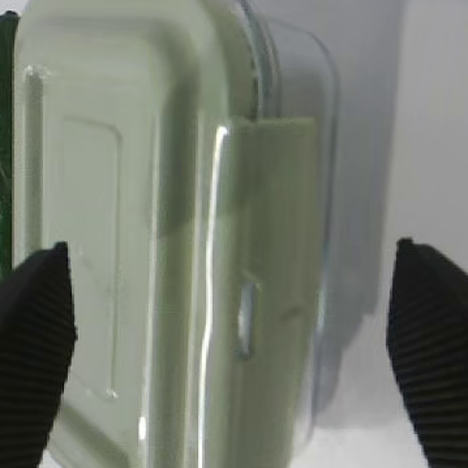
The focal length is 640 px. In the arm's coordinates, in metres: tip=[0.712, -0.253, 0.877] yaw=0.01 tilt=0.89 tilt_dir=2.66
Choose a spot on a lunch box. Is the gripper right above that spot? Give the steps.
Lunch box: at (167, 219)
Going straight down, the gripper lands at: (407, 243)
Error right in the image ~ -0.022 m
Error up in the image ~ 0.010 m
Image right, in the arm's axes = (cos(yaw), sin(yaw)) = (cos(0.01), sin(0.01)) = (1.000, 0.010)
Image up, in the arm's axes = (-sin(yaw), cos(yaw)) = (-0.010, 1.000)
Move = error right * image right + error up * image up = -0.022 * (1.000, 0.010) + 0.010 * (-0.010, 1.000) = (-0.022, 0.010) m
Target = tip + move = (0.712, -0.253) + (-0.022, 0.010) = (0.690, -0.243) m
Length of the move = sqrt((-0.022)**2 + 0.010**2) = 0.024 m
Lined up (within 0.02 m)? 0.024 >= 0.02, so no
